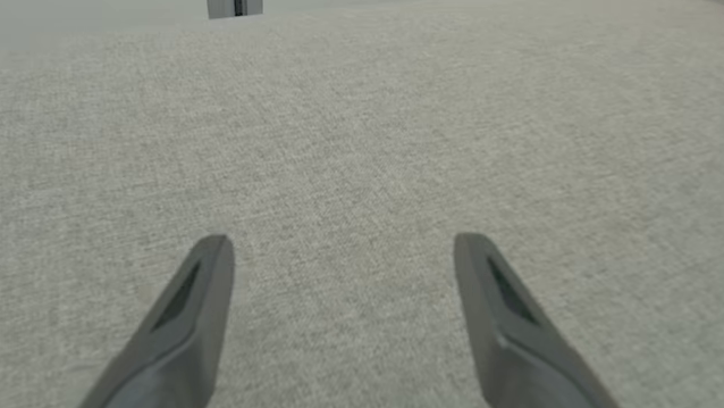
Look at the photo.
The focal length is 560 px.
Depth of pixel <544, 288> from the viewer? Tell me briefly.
In this image, the depth of pixel <544, 288> is roughly 14.0 cm.
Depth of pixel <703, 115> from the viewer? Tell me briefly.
In this image, the depth of pixel <703, 115> is roughly 22.1 cm.
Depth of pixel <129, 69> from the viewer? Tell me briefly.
In this image, the depth of pixel <129, 69> is roughly 23.1 cm.
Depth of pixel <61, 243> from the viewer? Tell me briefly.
In this image, the depth of pixel <61, 243> is roughly 14.1 cm.
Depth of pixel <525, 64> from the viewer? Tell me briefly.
In this image, the depth of pixel <525, 64> is roughly 25.1 cm.
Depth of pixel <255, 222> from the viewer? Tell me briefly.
In this image, the depth of pixel <255, 222> is roughly 15.2 cm.
